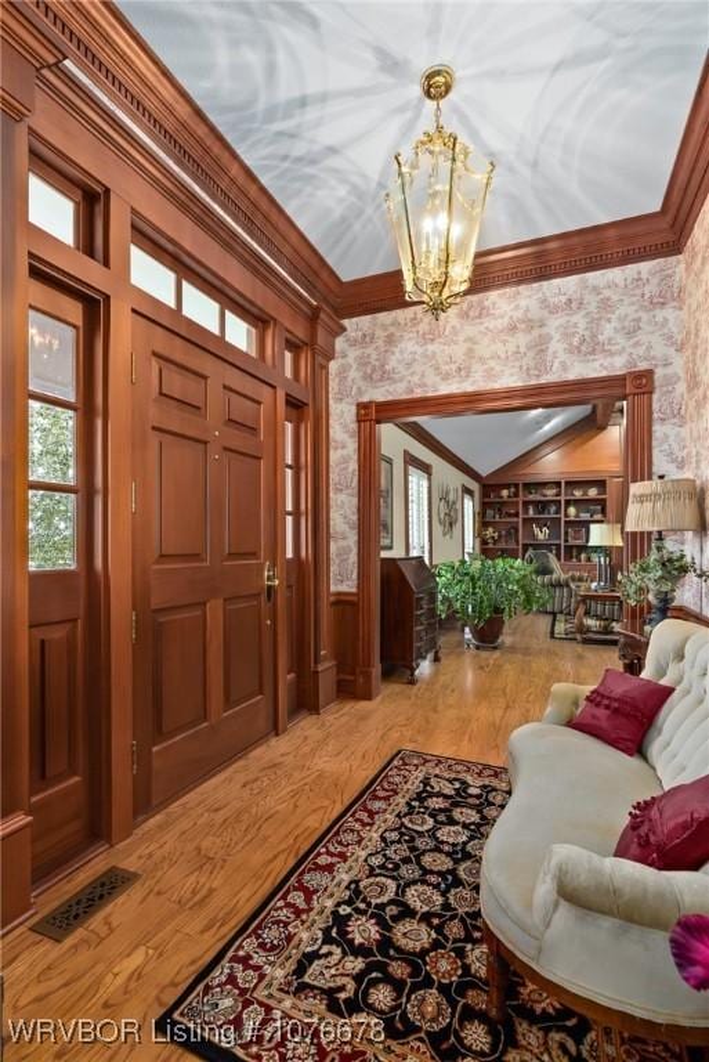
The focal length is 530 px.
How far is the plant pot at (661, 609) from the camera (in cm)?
280.7
